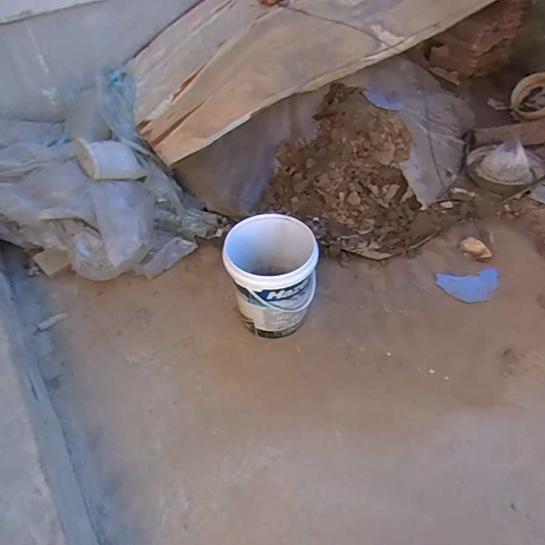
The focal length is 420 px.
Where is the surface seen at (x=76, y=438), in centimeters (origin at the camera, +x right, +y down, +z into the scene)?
(-62.4, 52.7, 132.9)

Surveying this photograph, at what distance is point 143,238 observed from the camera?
173.5cm

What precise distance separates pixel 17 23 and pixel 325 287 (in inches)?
74.92

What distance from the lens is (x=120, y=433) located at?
1349 millimetres

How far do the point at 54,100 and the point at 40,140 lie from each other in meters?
0.31

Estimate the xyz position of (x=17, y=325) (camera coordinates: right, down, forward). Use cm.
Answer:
(-94.4, 19.7, 154.4)

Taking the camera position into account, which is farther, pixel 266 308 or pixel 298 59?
pixel 298 59

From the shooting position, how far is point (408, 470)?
4.153 ft

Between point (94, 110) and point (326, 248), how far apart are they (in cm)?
122.0

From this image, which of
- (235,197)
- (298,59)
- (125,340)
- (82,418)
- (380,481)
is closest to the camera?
(380,481)

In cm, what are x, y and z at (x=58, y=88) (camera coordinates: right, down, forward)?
(-110.8, -95.4, 215.9)

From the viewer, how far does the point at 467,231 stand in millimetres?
1918

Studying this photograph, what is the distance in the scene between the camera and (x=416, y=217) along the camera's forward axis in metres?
1.93

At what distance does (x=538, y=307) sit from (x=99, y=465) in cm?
167.3

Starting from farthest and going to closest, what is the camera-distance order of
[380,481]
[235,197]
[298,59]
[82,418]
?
1. [235,197]
2. [298,59]
3. [82,418]
4. [380,481]

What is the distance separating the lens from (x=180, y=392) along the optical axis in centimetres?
144.3

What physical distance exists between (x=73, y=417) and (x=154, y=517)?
1.420 feet

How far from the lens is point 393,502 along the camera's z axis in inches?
47.16

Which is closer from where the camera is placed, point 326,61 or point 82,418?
point 82,418

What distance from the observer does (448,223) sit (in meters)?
1.94

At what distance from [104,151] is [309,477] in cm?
150.0

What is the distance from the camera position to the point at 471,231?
75.52 inches

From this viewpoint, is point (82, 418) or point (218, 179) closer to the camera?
point (82, 418)
